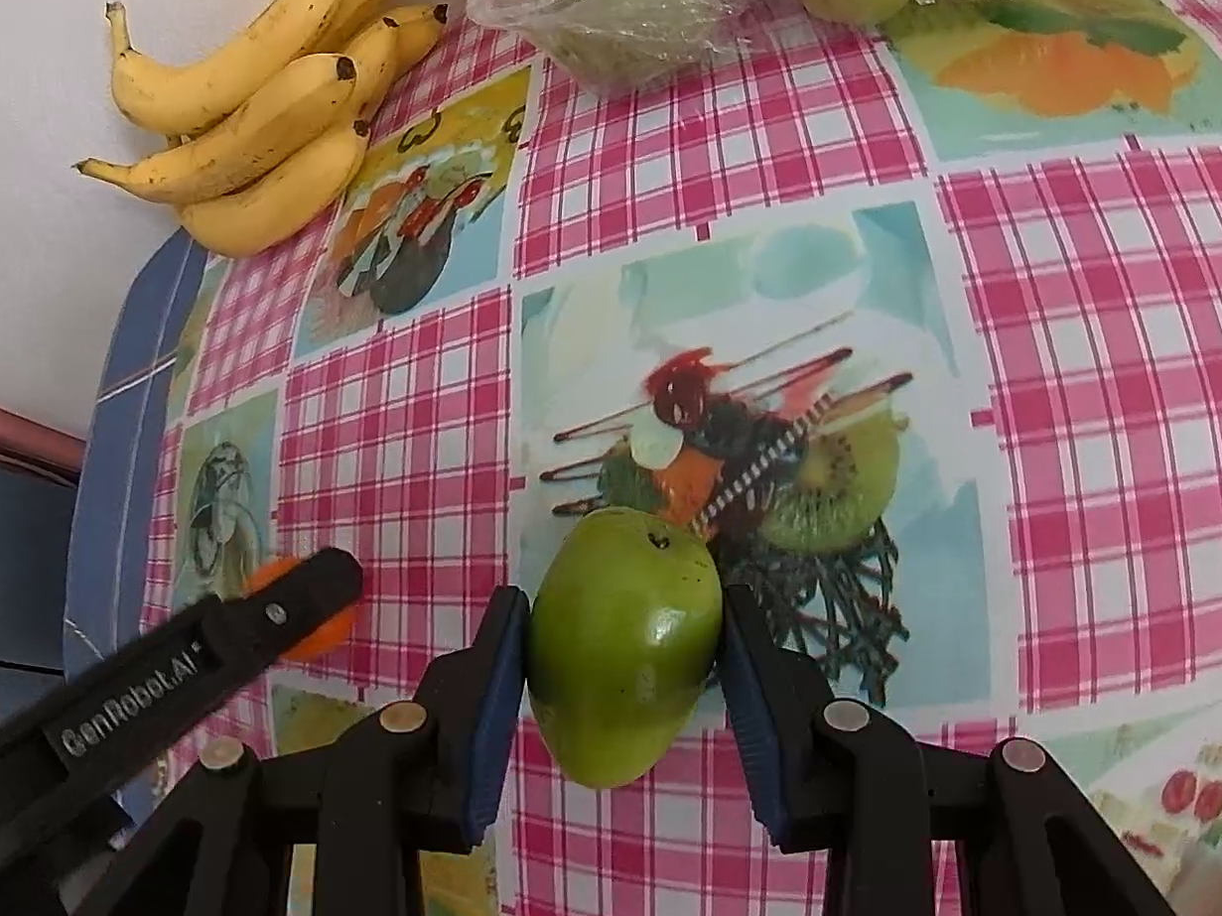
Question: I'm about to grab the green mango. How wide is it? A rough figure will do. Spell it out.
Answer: Three centimetres.

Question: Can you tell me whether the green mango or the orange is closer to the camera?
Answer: The green mango.

